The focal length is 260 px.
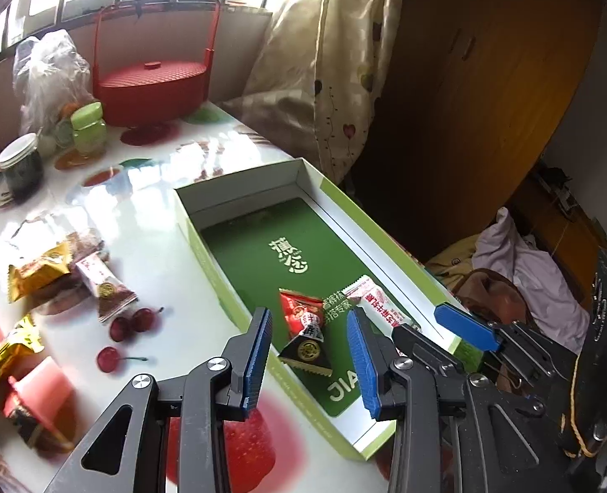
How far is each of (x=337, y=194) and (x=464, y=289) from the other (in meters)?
0.59

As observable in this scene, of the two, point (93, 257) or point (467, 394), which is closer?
point (467, 394)

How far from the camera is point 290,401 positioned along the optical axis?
5.91 inches

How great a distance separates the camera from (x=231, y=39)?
50.3 cm

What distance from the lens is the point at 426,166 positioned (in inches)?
31.95

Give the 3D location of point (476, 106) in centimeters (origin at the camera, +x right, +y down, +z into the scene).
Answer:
(55.0, -45.1, 59.3)

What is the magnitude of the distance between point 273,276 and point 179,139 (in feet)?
0.84

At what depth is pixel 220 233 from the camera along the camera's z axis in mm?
223

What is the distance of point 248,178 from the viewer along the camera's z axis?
0.24 meters

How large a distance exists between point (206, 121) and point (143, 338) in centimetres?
34.9

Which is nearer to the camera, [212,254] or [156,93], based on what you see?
[212,254]

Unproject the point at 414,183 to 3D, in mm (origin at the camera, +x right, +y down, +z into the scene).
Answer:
(410, -235, 871)

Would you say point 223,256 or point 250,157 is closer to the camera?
point 223,256

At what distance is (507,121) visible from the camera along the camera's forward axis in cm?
54.8

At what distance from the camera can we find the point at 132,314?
6.11 inches

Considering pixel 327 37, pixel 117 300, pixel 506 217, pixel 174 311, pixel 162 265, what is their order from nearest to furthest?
pixel 117 300
pixel 174 311
pixel 162 265
pixel 327 37
pixel 506 217

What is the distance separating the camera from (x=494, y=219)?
28.68 inches

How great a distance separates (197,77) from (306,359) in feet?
1.47

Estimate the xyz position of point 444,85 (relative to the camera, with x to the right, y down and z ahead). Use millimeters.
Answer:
(455, -524, 621)

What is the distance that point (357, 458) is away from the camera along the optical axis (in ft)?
0.37

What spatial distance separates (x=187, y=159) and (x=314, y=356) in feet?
0.89

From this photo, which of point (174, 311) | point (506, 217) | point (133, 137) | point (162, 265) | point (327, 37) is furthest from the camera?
point (506, 217)
